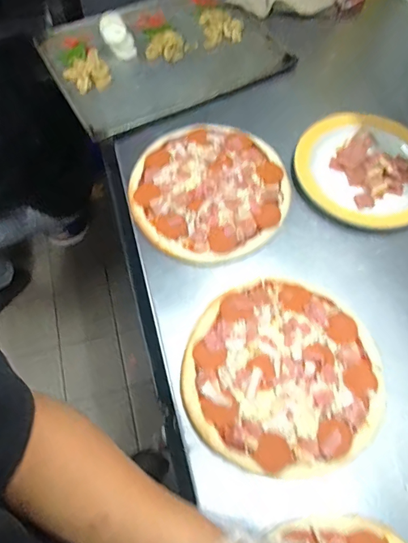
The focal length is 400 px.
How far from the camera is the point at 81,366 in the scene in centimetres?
151.8

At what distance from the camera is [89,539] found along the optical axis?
12.24 inches

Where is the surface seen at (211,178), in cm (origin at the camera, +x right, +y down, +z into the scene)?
(1.2, -15.4, 66.9)

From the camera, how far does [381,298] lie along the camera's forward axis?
614 mm

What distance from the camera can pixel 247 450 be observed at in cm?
48.9

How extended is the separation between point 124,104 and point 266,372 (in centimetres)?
59.1

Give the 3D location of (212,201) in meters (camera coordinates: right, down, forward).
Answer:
(0.013, -0.113, 0.648)

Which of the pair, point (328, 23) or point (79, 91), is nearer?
point (79, 91)

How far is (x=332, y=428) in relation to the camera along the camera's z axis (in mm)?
502

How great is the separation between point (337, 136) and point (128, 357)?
1086mm

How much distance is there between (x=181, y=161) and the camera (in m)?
0.684

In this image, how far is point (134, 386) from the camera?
1468 millimetres

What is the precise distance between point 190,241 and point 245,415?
26.7 cm

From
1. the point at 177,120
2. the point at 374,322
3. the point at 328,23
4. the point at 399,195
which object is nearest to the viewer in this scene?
the point at 374,322

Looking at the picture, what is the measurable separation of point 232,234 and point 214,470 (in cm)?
34.9

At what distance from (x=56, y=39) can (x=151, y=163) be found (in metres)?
0.449

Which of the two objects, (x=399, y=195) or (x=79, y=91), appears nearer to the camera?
(x=399, y=195)

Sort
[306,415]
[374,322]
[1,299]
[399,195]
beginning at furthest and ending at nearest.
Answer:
[1,299] → [399,195] → [374,322] → [306,415]

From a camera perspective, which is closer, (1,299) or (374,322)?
(374,322)

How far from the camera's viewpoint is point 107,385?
1.486 metres

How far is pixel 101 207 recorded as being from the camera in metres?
1.624

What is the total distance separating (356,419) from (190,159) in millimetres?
468

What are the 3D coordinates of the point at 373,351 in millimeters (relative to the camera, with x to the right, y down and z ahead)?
(232, 110, 554)
